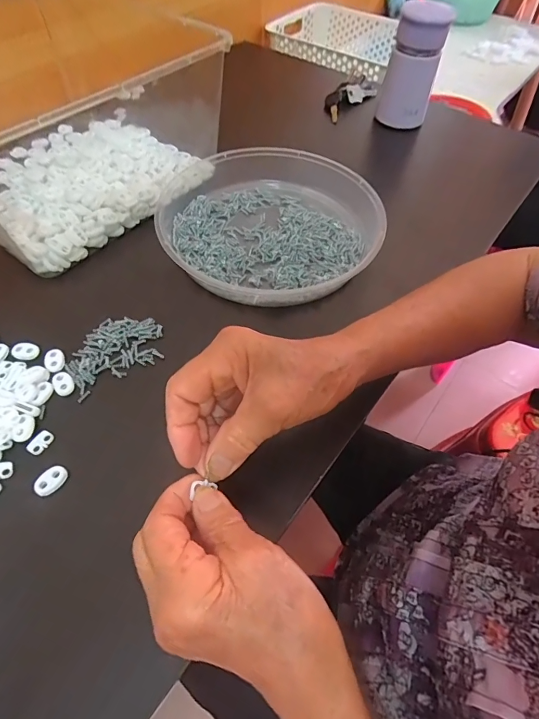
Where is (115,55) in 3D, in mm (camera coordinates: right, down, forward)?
(-238, -471, 618)

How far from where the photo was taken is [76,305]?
398mm

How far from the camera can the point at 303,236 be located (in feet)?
1.439

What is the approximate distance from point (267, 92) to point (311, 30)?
1.364ft

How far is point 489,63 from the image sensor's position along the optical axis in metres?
1.030

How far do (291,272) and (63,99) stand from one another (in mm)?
478

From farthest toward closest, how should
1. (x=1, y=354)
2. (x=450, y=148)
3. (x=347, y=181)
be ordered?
(x=450, y=148) > (x=347, y=181) > (x=1, y=354)

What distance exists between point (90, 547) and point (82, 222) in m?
0.312

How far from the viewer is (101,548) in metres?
0.284

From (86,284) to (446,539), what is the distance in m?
0.399

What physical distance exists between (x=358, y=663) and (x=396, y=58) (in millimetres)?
691

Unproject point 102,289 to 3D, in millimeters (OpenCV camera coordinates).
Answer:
(-170, -72, 406)

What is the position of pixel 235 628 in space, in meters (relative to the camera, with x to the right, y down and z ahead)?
(-0.014, 0.112, 0.167)

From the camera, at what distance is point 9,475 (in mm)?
293

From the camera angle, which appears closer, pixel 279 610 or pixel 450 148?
pixel 279 610

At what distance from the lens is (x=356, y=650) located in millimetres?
319

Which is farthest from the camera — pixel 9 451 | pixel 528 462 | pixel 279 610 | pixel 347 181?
pixel 347 181

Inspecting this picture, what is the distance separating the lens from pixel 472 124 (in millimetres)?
617

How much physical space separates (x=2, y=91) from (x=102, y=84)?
0.144 m

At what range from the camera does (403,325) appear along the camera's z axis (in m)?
0.264

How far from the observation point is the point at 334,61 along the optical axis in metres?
0.777

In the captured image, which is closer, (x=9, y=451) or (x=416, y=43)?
(x=9, y=451)

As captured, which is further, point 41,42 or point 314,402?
point 41,42
